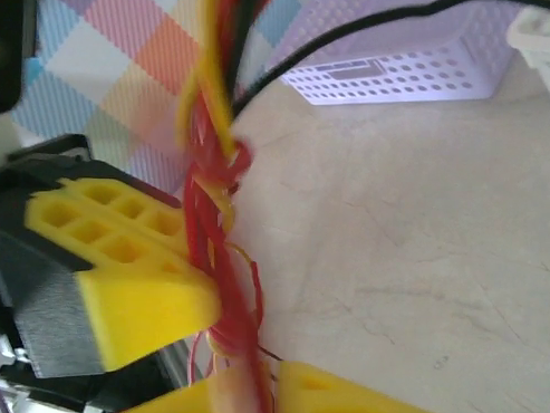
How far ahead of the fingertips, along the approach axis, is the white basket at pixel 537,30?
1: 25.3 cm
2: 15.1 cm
1
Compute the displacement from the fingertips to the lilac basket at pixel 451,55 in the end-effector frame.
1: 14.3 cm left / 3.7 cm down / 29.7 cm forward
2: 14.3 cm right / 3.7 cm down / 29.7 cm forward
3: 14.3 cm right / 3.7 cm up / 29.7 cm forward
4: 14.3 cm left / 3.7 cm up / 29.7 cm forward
3
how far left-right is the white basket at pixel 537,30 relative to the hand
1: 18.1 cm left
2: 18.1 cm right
2
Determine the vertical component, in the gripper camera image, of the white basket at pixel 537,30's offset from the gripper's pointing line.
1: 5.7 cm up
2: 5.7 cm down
1
